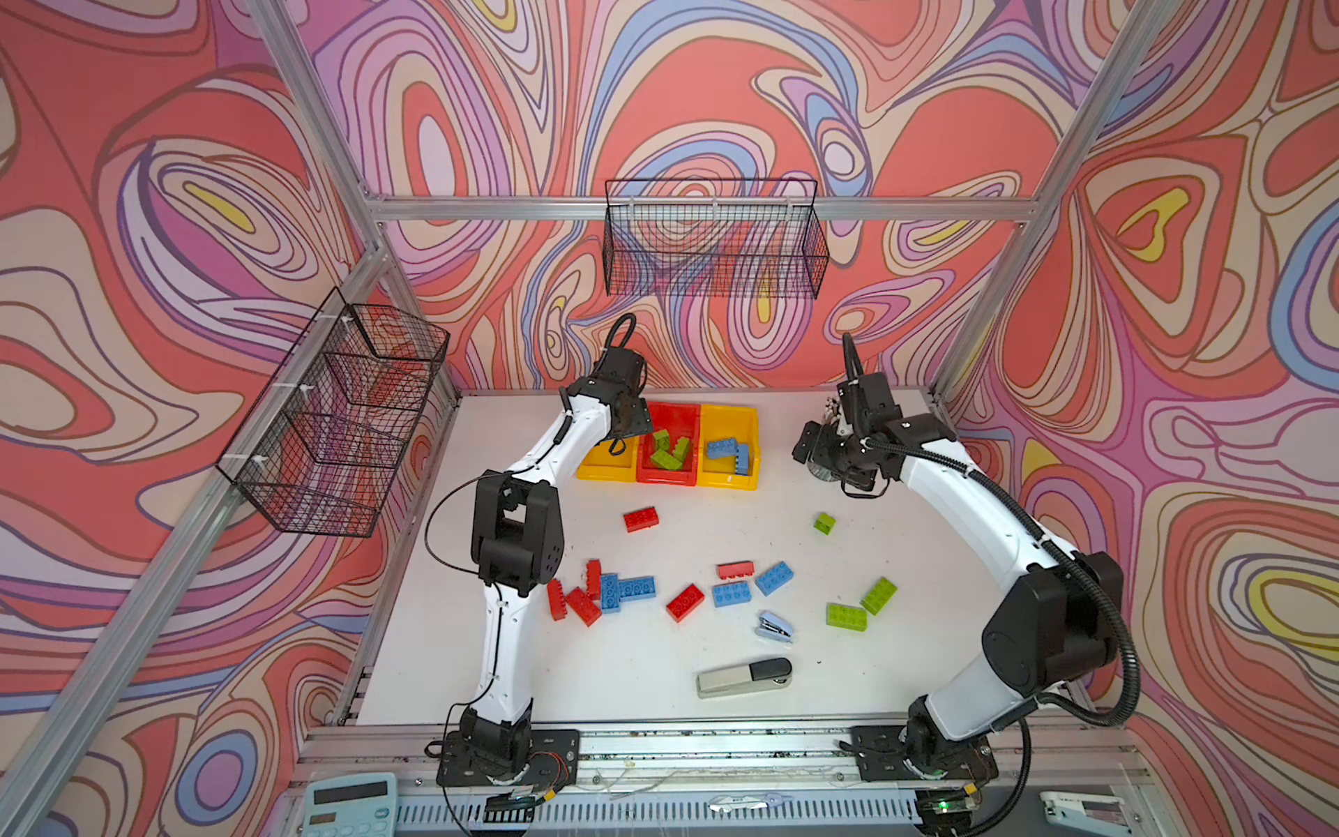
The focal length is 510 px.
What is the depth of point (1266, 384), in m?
0.574
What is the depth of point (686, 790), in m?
0.724
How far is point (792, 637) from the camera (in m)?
0.859
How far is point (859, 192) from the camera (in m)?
0.946
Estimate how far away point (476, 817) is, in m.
0.697
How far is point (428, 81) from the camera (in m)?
0.798
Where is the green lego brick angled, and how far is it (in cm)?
(882, 592), 89.5 cm
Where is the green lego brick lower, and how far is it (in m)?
(851, 619), 0.867 m
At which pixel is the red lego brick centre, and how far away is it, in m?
(689, 599), 0.893 m
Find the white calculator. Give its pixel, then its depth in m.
(336, 804), 0.693 m
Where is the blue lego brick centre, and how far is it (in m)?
(732, 593), 0.902 m
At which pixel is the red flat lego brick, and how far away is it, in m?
(731, 570), 0.925 m
